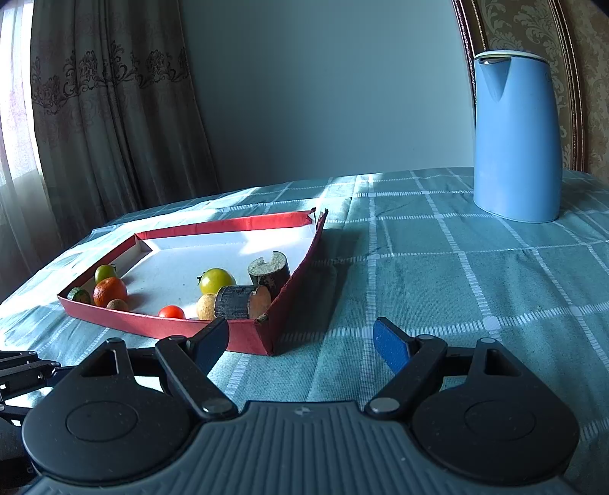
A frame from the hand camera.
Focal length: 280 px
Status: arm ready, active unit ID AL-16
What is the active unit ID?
The active unit ID is AL-16.
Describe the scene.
A table with a checked blue-green cloth holds a shallow red-edged box and a tall blue jug-like container. Several small, mostly round items and a few dark, cylindrical pieces sit in the box. Behind the table are a curtain and a plain wall, and a black gripper is in the foreground.
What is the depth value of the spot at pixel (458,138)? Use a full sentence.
Along the camera's viewing axis, the spot at pixel (458,138) is 84.0 centimeters out.
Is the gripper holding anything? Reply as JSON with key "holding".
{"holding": null}
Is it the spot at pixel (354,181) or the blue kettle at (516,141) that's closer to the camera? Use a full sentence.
Comparing the spot at pixel (354,181) with the blue kettle at (516,141), the nearer to the camera is the blue kettle at (516,141).
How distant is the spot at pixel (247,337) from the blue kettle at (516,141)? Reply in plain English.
Straight-line distance, the blue kettle at (516,141) to the spot at pixel (247,337): 37.4 centimeters.
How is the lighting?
Daylight from the left, with bright patches
